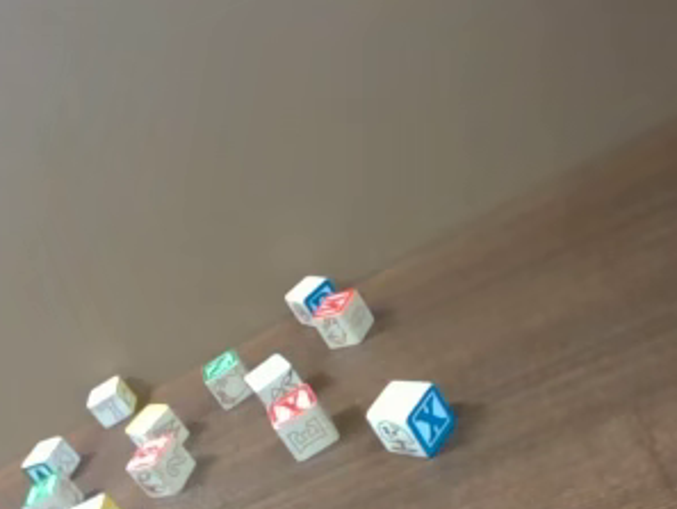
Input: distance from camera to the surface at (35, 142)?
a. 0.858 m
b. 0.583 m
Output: b. 0.583 m
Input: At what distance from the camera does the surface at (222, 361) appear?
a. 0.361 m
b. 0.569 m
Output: b. 0.569 m
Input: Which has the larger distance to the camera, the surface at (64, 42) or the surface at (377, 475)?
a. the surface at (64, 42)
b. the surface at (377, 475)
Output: a. the surface at (64, 42)
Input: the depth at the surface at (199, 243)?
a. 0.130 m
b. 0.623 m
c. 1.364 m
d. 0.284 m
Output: b. 0.623 m
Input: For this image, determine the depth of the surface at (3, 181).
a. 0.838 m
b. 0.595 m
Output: b. 0.595 m
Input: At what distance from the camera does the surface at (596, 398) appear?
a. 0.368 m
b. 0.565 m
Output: a. 0.368 m
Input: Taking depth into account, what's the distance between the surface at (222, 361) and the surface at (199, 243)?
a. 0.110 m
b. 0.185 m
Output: a. 0.110 m
